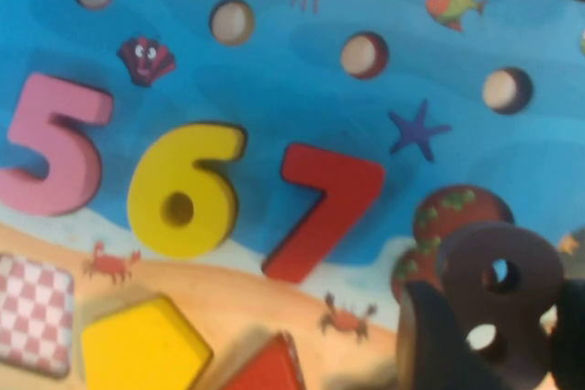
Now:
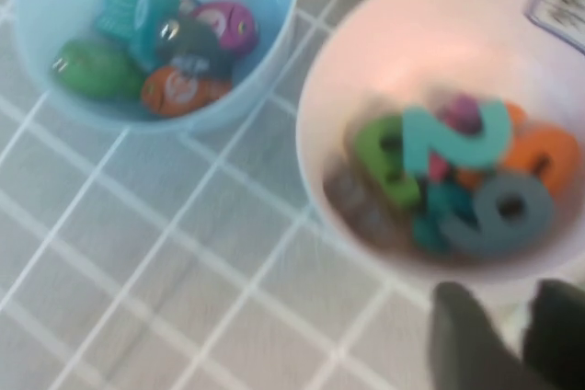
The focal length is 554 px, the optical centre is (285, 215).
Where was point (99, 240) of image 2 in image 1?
out of view
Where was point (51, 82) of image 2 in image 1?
out of view
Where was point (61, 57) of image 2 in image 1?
out of view
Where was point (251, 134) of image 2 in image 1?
out of view
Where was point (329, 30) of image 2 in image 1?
out of view
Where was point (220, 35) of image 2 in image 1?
out of view
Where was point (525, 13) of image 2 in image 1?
out of view
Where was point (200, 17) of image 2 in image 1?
out of view
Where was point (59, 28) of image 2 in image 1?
out of view
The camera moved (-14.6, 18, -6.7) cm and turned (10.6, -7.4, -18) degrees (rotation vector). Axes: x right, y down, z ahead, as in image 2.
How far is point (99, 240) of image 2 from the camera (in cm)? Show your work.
Match in image 1: out of view, so can't triangulate
Estimated depth: about 26.1 cm
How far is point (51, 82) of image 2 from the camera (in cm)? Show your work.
Match in image 1: out of view, so can't triangulate
Estimated depth: about 22.7 cm
